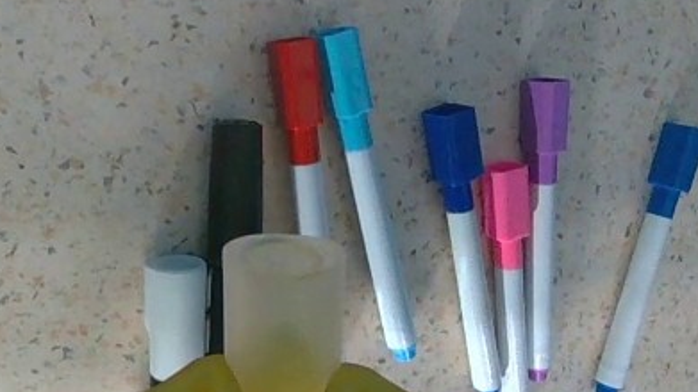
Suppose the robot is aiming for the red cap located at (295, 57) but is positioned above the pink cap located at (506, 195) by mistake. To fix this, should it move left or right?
Left.
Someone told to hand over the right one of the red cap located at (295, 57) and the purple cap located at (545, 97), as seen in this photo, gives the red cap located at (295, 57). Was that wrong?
Yes.
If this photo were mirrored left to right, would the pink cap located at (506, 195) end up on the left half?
Yes.
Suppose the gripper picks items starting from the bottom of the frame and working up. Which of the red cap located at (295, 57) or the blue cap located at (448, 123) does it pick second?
The red cap.
